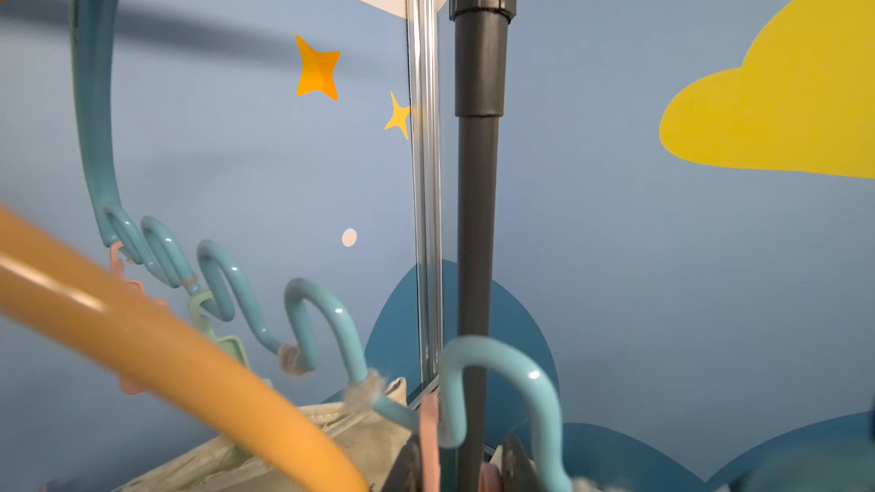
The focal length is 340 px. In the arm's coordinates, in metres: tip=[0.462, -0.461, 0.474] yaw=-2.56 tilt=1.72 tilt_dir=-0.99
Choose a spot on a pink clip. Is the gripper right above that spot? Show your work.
Pink clip: pixel (430, 449)
Going straight down, the gripper lands at: (457, 446)
Error right in the picture ≈ -0.006 m
Error up in the picture ≈ -0.009 m
Picture right, in the arm's axes = (cos(yaw), sin(yaw)) = (cos(-2.56), sin(-2.56)) = (-0.836, -0.549)
Picture up, in the arm's axes = (-sin(yaw), cos(yaw)) = (0.549, -0.836)
Move = error right * picture right + error up * picture up = -0.006 * (-0.836, -0.549) + (-0.009) * (0.549, -0.836) = (0.000, 0.011) m
New position = tip + move = (0.462, -0.461) + (0.000, 0.011) = (0.462, -0.450) m
Distance to move = sqrt(0.000^2 + 0.011^2) = 0.011 m
Lined up (within 0.02 m)? 0.011 < 0.02, so yes
